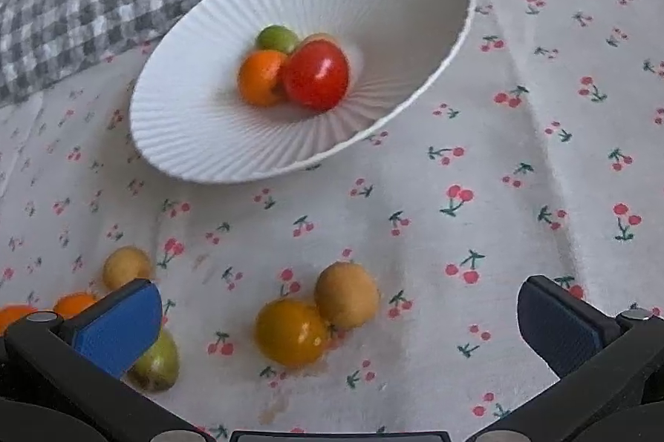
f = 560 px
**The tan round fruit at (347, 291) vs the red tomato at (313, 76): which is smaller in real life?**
tan round fruit

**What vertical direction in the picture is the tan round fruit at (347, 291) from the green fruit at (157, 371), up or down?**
up

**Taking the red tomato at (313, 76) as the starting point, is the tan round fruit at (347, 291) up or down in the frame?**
down

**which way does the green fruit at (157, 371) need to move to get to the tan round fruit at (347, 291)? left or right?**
right

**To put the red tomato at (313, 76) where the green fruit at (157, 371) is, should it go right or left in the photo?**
left

